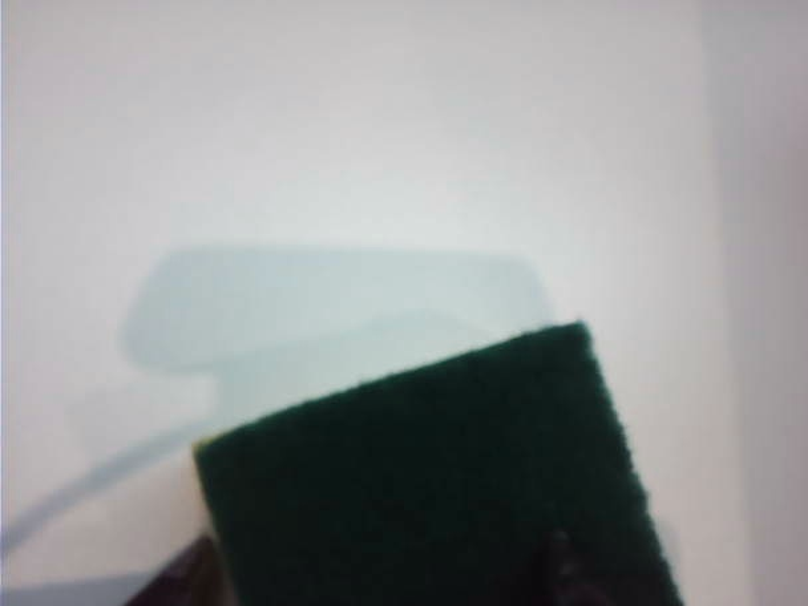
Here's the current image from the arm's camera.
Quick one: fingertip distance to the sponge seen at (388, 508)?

Estimated at 0.5 in.

